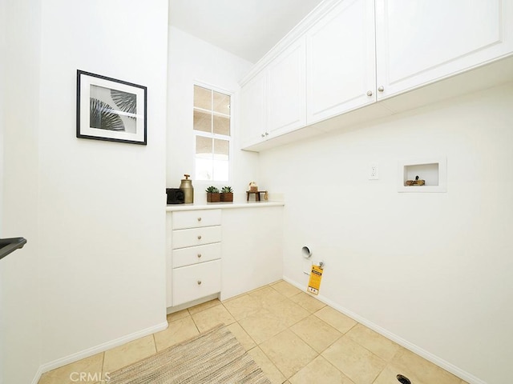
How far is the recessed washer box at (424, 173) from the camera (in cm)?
123.0
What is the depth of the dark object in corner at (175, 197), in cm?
183.2
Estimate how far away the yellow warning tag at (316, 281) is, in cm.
183.1
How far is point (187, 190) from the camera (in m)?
1.929
